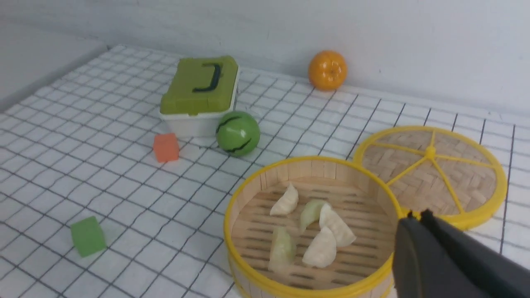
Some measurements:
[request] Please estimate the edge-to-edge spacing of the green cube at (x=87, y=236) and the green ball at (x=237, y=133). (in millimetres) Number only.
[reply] 217
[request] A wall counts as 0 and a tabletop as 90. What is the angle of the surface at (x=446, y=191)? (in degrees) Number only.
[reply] 72
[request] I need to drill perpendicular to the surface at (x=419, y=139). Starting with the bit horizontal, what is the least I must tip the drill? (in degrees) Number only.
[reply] 80
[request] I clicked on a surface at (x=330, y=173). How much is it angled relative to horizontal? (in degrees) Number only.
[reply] 85
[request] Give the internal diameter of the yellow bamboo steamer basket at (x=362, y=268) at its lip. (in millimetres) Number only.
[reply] 212
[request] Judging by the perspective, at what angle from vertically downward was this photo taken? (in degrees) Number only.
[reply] 51
